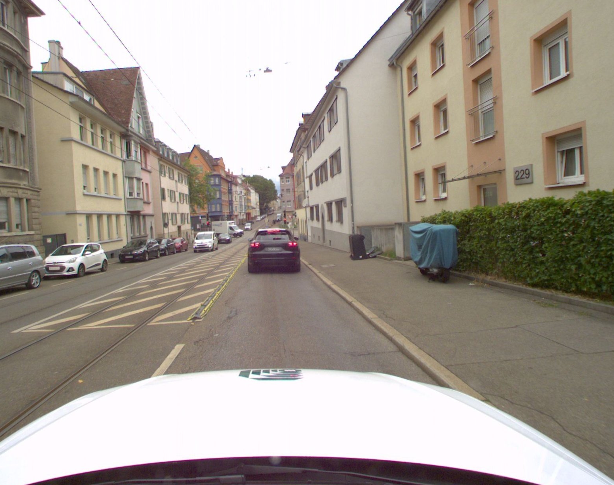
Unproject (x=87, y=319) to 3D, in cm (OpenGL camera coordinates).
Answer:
(-440, -151, -723)

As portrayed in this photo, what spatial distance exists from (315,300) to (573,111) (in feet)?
24.6

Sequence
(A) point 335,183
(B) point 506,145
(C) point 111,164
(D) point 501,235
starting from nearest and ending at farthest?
(D) point 501,235
(B) point 506,145
(A) point 335,183
(C) point 111,164

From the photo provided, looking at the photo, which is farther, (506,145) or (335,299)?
(506,145)

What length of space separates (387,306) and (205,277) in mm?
8333

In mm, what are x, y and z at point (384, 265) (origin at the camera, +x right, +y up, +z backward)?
(2608, -766, -13793)

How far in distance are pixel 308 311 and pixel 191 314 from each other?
2250 mm

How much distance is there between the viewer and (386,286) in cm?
947

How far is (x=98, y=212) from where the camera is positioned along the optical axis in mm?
25333

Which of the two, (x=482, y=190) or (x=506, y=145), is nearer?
(x=506, y=145)

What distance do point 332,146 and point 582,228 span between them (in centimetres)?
1910

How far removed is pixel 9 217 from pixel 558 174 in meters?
21.2

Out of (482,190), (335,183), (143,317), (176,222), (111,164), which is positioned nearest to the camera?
(143,317)

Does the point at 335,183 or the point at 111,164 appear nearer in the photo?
the point at 335,183

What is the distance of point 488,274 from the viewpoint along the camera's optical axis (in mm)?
9078

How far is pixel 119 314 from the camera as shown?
7679mm

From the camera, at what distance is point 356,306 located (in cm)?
752

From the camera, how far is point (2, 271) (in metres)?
10.7

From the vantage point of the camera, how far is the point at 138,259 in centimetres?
2356

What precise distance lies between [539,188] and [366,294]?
19.9 feet

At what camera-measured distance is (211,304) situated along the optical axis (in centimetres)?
794

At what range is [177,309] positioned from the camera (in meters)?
7.88

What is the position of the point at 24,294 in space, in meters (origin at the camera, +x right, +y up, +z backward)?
(-8.99, -1.64, -11.29)
